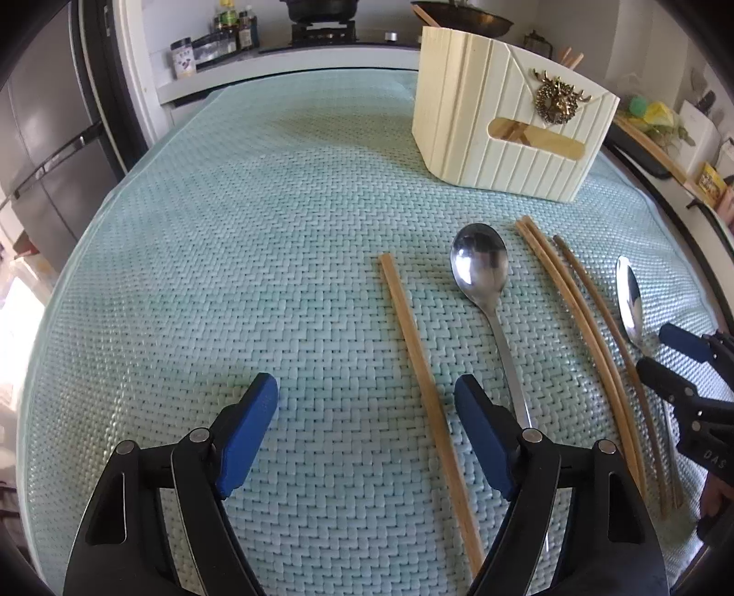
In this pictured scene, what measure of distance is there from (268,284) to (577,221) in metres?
0.26

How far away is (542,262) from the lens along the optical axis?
0.516 ft

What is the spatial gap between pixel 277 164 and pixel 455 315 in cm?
19.6

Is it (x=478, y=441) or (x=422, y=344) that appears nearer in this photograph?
(x=478, y=441)

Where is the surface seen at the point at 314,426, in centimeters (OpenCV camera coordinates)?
(-2.1, 5.2, 11.1)

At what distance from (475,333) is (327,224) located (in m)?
0.11

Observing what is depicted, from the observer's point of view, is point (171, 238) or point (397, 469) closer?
point (397, 469)

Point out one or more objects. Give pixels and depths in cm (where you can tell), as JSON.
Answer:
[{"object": "single chopstick", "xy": [411, 348], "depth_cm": 12.9}, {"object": "large spoon", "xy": [631, 293]}, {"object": "teal woven mat", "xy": [220, 256], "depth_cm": 16.2}, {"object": "small spoon", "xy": [480, 271], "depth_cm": 13.8}, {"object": "cream utensil holder", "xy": [504, 128], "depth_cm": 15.7}]

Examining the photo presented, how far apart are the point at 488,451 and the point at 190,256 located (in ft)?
0.64

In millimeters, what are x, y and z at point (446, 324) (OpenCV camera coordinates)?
(41, 11, 139)

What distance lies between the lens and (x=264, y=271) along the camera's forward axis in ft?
0.51

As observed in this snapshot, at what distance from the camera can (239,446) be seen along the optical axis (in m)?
0.07

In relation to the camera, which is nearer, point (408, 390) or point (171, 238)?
point (408, 390)

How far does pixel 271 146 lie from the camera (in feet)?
0.80

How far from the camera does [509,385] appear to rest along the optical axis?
119mm

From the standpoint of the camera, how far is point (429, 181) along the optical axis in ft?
0.69

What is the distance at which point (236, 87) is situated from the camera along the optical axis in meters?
0.42

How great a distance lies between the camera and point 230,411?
0.278 feet
